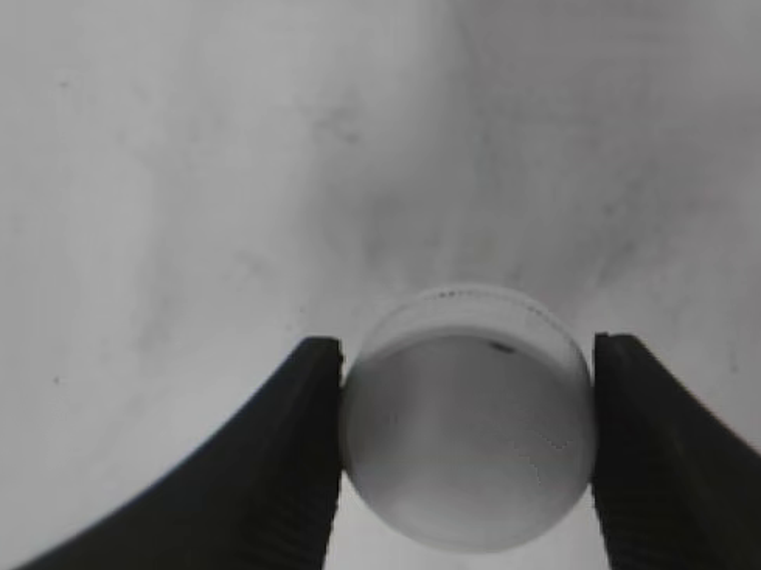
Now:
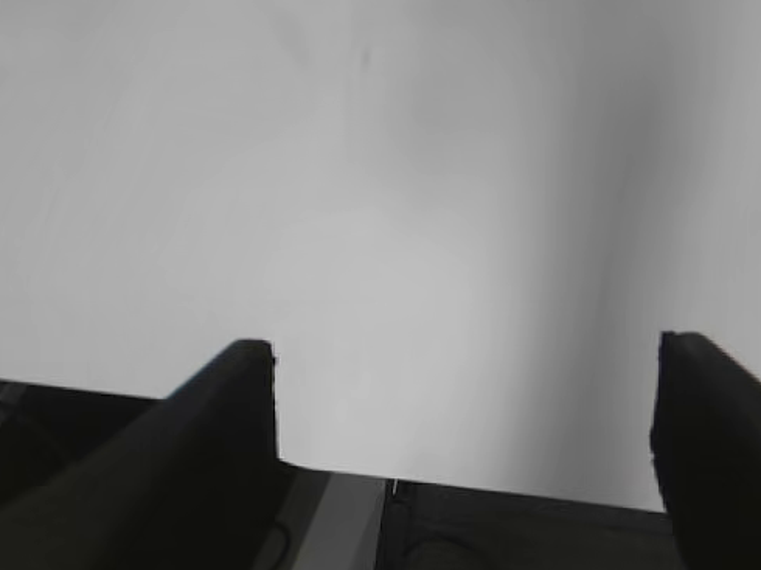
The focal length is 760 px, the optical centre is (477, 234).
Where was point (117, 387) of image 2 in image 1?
out of view
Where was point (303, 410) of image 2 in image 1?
out of view
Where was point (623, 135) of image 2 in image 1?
out of view
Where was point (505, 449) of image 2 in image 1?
out of view
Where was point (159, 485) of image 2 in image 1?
on the gripper
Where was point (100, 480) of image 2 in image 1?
on the gripper
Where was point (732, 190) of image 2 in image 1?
out of view
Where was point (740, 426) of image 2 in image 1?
on the gripper
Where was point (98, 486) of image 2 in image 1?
on the gripper
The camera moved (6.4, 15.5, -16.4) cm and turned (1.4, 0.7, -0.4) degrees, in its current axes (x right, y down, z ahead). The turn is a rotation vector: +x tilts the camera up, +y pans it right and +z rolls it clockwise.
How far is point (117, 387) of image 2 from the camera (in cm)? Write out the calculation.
Same point in image 1: out of view, so can't triangulate
Depth by eye: about 33.5 cm
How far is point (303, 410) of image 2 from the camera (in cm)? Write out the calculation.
Same point in image 1: out of view, so can't triangulate
Depth by eye: about 33.8 cm
